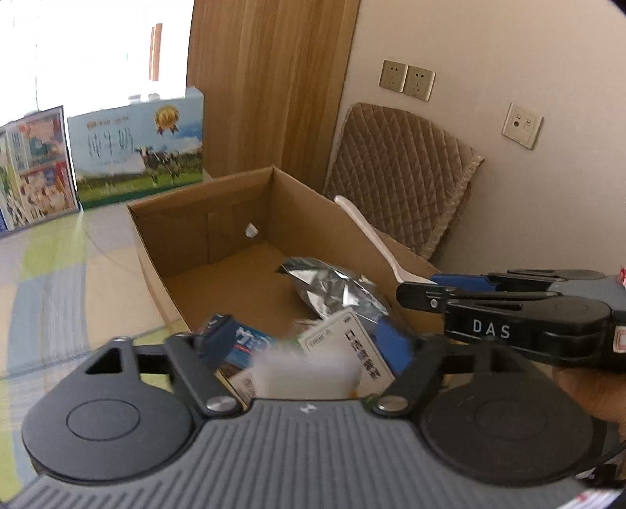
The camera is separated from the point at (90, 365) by 64 millimeters.
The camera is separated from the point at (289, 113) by 769 millimeters.
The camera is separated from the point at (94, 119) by 376 millimeters.
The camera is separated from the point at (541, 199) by 481 millimeters.
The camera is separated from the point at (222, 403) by 60 millimeters.
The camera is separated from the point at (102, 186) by 454 millimeters.
